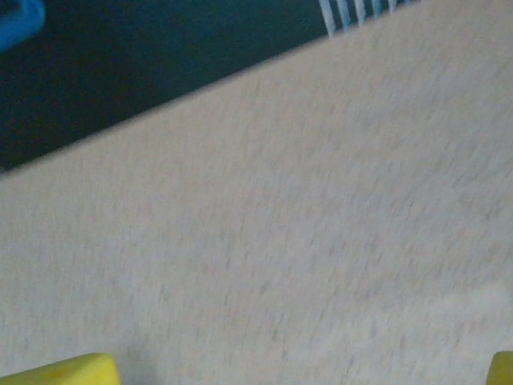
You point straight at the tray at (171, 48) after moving 15 cm to the left and 7 cm up.
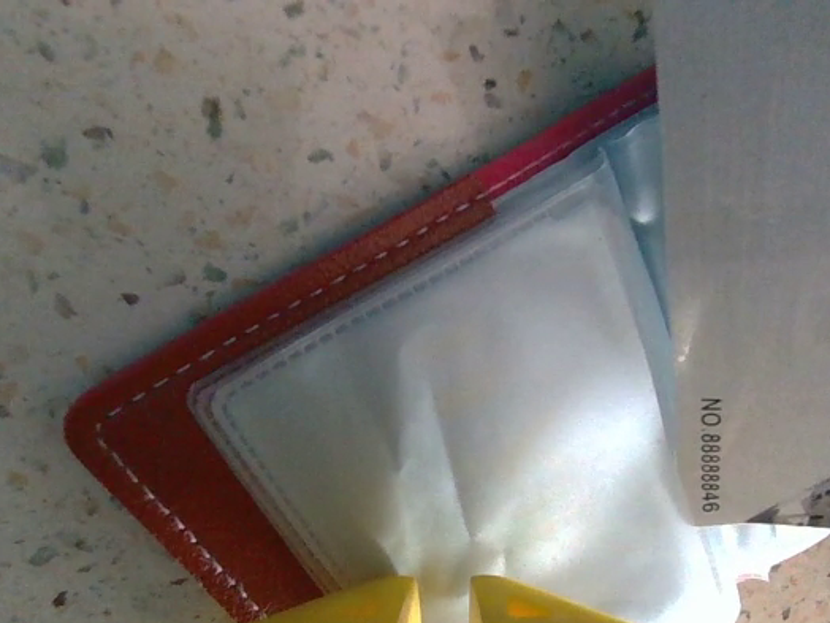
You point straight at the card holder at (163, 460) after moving 4 cm to the left and 3 cm up.
